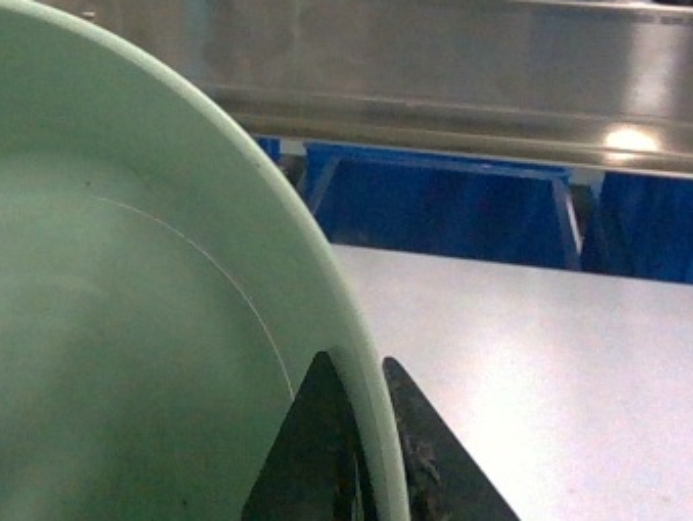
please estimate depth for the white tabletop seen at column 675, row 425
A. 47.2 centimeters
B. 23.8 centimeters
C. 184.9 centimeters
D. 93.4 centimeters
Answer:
A.
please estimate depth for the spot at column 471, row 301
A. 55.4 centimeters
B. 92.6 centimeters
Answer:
A.
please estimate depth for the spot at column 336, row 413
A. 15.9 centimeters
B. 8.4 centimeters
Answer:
B.
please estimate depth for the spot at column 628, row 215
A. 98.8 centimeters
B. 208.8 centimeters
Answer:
A.
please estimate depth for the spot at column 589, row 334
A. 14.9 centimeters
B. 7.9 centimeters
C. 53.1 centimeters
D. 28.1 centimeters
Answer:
C.
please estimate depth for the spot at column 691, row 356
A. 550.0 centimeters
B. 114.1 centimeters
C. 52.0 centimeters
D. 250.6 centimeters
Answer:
C.
